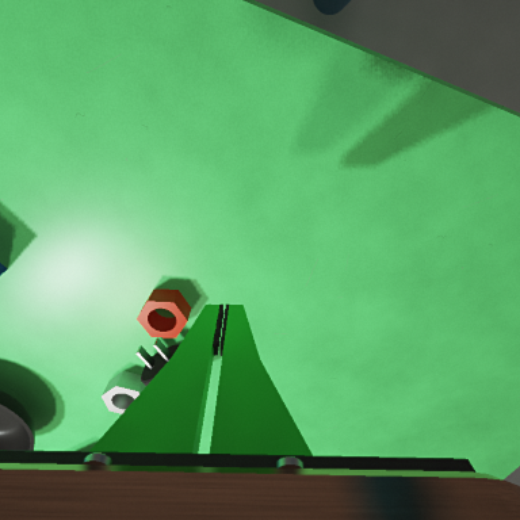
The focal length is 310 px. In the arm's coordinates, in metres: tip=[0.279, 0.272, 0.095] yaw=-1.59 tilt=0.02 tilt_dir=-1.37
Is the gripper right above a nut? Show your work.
Nut: pixel (163, 322)
Where the gripper would land: (232, 241)
Offset right in the image: about -0.043 m
Offset up in the image: about -0.053 m
Image right, in the arm's axes = (cos(yaw), sin(yaw)) = (cos(-1.59), sin(-1.59)) = (-0.019, -1.000)
Image up, in the arm's axes = (-sin(yaw), cos(yaw)) = (1.000, -0.019)
Move = offset right * image right + offset up * image up = -0.043 * (-0.019, -1.000) + (-0.053) * (1.000, -0.019) = (-0.052, 0.044) m
New position = tip + move = (0.279, 0.272) + (-0.052, 0.044) = (0.227, 0.316) m
Distance to move = sqrt((-0.052)^2 + 0.044^2) = 0.068 m
Lined up (within 0.02 m)? 0.068 >= 0.02, so no
